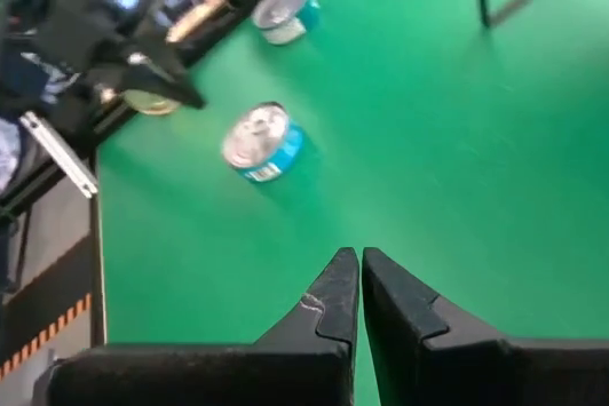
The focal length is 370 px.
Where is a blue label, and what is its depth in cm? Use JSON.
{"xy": [261, 173], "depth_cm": 38.7}
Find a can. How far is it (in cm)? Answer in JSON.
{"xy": [265, 138], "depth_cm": 38.4}
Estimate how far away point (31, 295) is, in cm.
204.9
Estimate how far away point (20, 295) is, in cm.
211.1
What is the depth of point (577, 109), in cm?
27.7
